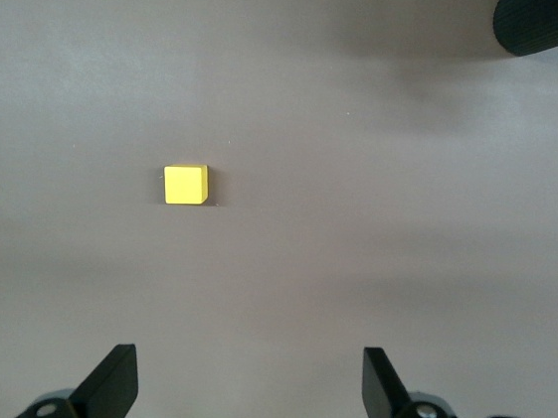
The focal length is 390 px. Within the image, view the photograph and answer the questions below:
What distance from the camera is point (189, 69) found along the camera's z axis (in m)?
0.534

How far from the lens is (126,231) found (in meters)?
0.577

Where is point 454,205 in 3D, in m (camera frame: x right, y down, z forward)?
(0.262, -0.006, 0.574)

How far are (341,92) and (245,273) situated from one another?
301mm

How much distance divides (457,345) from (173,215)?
0.495 meters

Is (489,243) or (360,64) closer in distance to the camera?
(360,64)

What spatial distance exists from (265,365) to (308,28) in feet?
1.690

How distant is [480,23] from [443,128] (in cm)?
14.7

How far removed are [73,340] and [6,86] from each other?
1.286 ft

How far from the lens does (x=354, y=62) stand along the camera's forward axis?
0.535 metres

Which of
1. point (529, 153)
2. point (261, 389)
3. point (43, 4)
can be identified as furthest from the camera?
point (261, 389)

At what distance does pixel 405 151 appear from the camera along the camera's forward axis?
55.8 centimetres

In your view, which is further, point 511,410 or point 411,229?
point 511,410

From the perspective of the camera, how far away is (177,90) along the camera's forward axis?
0.540 metres

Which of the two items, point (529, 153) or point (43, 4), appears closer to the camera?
point (43, 4)

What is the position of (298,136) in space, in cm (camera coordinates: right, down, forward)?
(2.8, -10.4, 55.3)

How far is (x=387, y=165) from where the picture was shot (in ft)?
1.844

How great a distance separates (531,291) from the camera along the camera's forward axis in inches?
23.65

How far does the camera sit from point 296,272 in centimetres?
59.1

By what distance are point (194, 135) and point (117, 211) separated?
163 millimetres

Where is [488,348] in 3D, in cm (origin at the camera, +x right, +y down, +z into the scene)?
(34.2, 22.7, 61.8)

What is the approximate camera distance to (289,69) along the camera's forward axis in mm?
536

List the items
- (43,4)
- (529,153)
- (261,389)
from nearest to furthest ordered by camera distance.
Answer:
(43,4)
(529,153)
(261,389)
